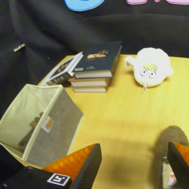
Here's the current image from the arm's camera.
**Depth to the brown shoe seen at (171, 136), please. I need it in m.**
0.277

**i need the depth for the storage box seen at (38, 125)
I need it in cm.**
31.7

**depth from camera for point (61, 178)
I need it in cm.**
7.5

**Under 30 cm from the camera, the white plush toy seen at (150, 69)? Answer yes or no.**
No

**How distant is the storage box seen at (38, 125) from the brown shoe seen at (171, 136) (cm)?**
33.1

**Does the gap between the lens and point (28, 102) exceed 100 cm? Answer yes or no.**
No

